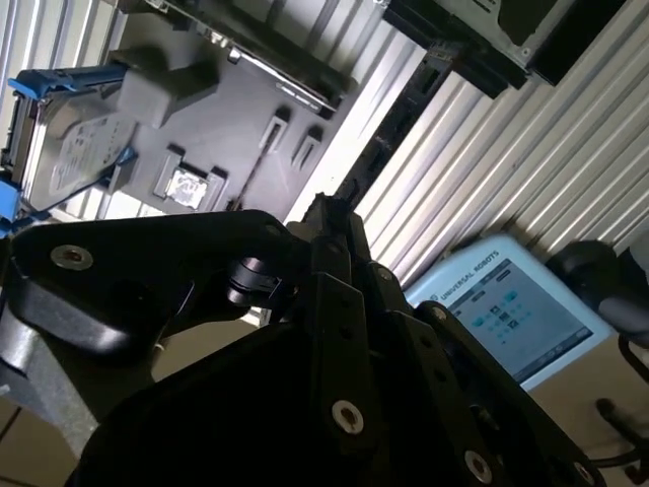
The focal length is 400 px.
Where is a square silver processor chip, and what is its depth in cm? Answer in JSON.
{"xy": [188, 188], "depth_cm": 40.8}
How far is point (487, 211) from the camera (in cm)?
43.6
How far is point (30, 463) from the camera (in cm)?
195.3
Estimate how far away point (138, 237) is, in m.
0.084
